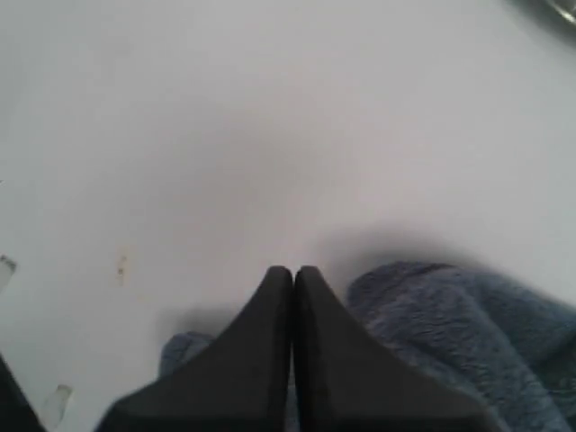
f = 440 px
### Depth comparison between the surface at (307, 334) and the towel at pixel (468, 324): which is farther?
I think the towel at pixel (468, 324).

### checking depth order, the surface at (326, 276) or the surface at (14, 352) nearer the camera?
The surface at (326, 276) is the nearer one.

### Compute the depth of the surface at (184, 289) in camera coordinates.
Around 11.1 inches.

### Tell me which of the surface at (40, 141) and the surface at (267, 342) sits nearer to the lens.
The surface at (267, 342), I think.

